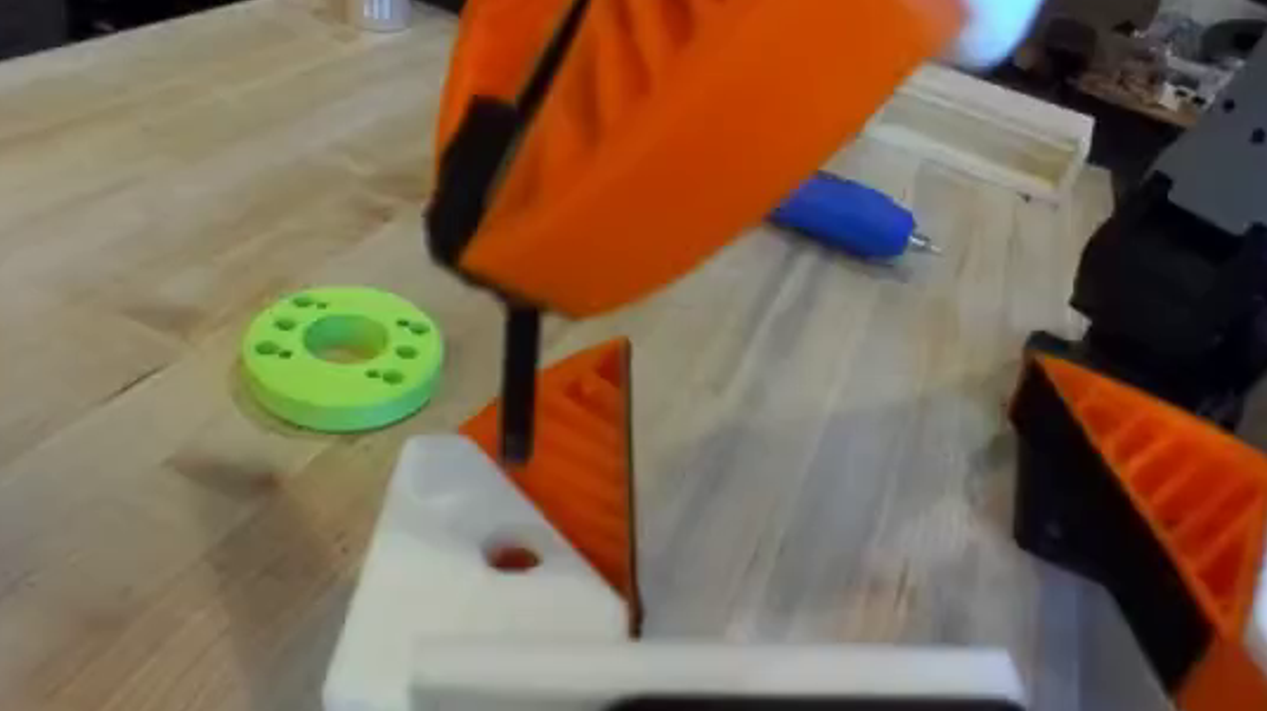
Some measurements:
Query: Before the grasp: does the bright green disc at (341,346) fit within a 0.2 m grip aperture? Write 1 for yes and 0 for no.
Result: 1
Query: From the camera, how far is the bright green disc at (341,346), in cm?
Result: 42.6
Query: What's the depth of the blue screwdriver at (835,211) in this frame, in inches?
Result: 23.2
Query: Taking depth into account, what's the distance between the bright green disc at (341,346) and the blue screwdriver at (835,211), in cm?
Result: 34.2
